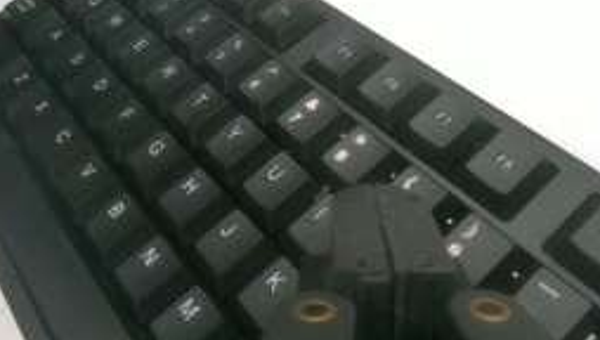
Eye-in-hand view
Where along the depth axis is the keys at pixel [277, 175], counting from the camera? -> ~13.3 centimeters
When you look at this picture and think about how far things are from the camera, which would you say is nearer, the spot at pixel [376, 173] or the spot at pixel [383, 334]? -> the spot at pixel [383, 334]
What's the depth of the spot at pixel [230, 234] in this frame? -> ~12.7 centimeters
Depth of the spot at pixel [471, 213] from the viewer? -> ~11.5 centimeters
